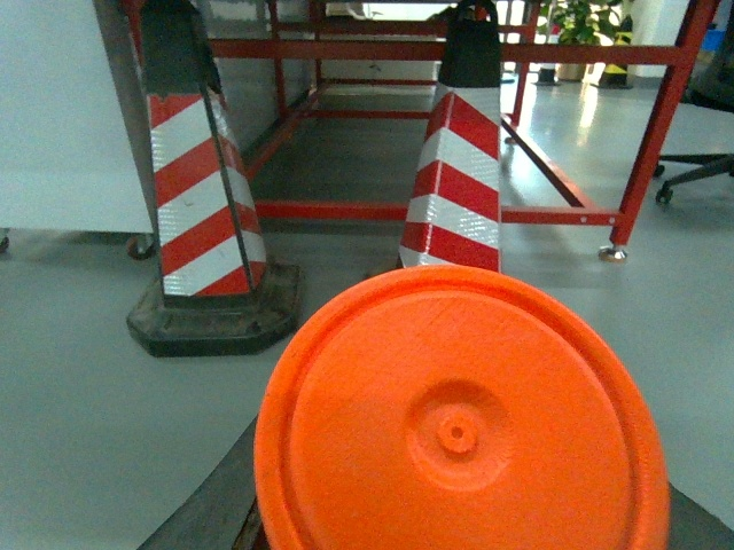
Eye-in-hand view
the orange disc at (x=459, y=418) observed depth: 6.4 cm.
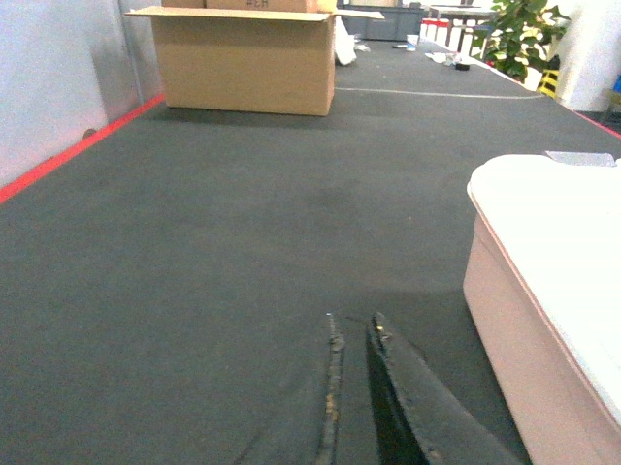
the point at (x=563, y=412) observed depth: 24.0 cm.
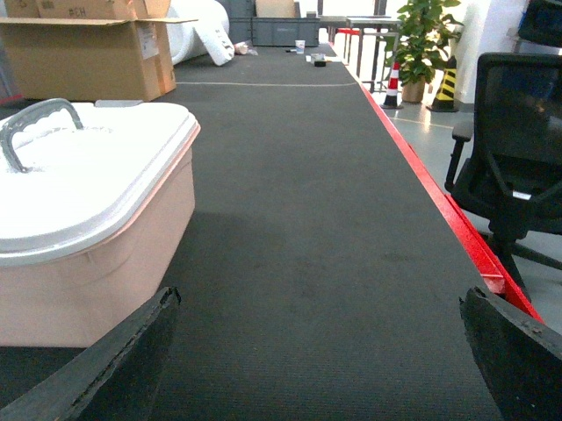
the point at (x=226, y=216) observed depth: 55.7 cm.
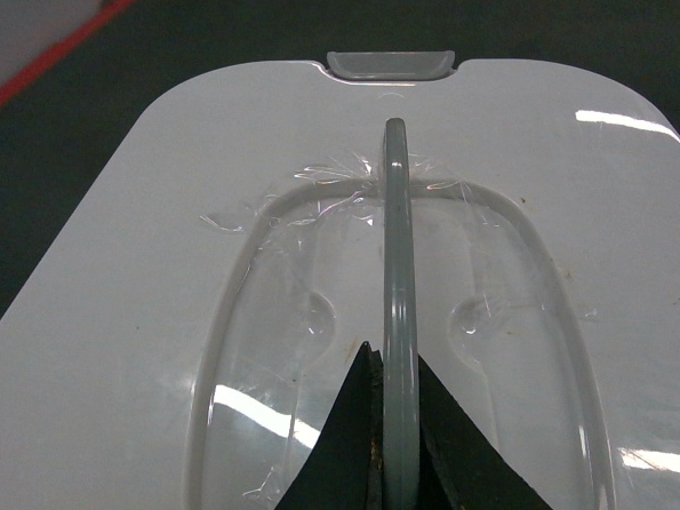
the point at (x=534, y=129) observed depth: 18.2 cm.
